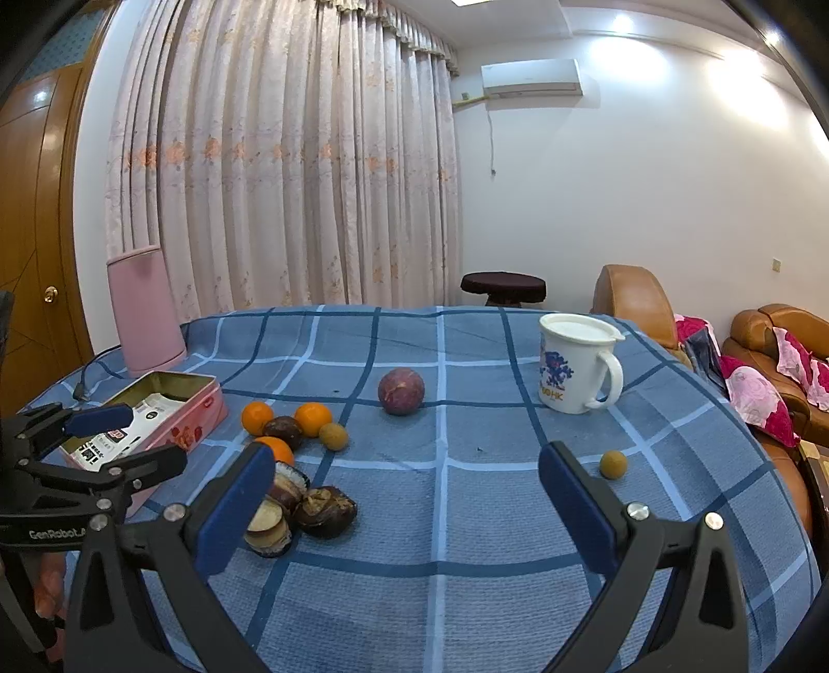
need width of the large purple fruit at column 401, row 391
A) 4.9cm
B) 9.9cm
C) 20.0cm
A
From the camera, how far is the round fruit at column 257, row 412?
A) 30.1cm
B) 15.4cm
A
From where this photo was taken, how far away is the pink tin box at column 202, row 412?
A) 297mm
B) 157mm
A
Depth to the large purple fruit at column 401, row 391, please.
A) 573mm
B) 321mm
B
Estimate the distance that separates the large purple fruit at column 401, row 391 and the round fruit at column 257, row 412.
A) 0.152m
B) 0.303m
A
